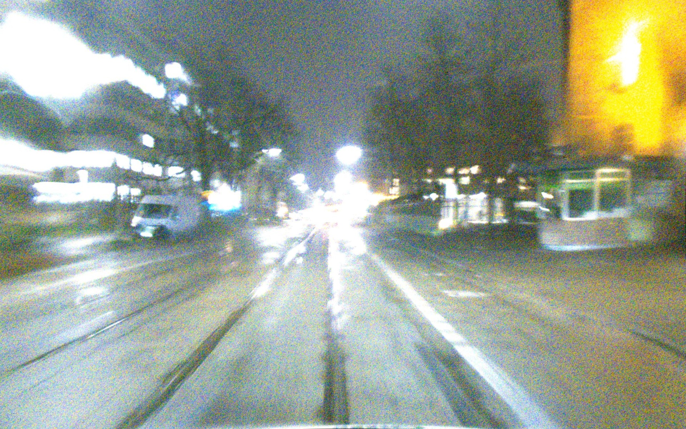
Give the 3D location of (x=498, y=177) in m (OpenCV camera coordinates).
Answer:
(14.39, -3.10, 55.55)

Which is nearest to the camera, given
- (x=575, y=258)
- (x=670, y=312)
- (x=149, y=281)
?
(x=670, y=312)

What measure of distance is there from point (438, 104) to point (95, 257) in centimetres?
3880

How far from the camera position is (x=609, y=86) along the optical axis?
23.5 meters

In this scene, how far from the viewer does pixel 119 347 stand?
6.69 metres

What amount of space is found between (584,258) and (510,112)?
40.8 metres

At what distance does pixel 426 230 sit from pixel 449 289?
27476mm

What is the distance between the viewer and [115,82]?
190 ft

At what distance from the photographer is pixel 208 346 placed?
6.74 meters

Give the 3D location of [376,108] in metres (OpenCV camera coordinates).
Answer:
(2.56, -9.09, 53.87)

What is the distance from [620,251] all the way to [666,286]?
27.9 feet

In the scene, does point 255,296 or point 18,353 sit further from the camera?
point 255,296

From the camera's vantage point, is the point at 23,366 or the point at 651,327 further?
the point at 651,327

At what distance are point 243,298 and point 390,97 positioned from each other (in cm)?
4664

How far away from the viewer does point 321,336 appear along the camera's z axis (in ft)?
24.2

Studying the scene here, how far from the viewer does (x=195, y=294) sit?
443 inches

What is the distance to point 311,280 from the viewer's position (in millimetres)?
13152

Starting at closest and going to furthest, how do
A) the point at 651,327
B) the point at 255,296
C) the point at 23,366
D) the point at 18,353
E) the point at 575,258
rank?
the point at 23,366
the point at 18,353
the point at 651,327
the point at 255,296
the point at 575,258

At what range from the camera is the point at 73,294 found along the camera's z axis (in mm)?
11049

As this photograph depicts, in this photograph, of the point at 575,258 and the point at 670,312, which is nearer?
the point at 670,312

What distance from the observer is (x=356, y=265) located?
17407 mm

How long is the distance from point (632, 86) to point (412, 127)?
28153 mm

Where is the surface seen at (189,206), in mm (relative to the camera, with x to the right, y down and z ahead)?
(-9349, -283, 33937)
